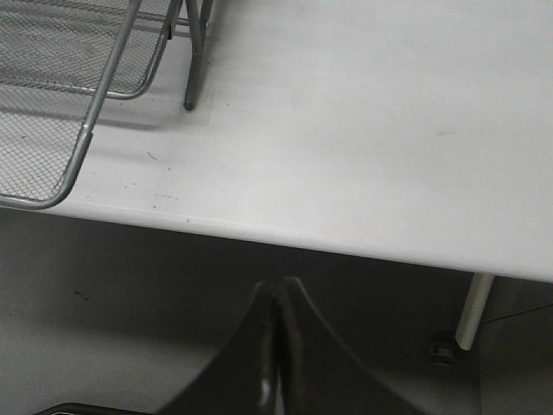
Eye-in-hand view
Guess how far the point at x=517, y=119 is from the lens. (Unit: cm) 40.9 centimetres.
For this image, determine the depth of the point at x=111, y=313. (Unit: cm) 108.7 centimetres.
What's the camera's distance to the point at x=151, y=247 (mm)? 1149 millimetres.
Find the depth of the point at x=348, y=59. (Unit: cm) 43.2 centimetres.
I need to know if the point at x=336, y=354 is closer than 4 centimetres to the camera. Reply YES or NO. NO.
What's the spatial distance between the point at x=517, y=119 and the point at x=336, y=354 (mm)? 412 millimetres.
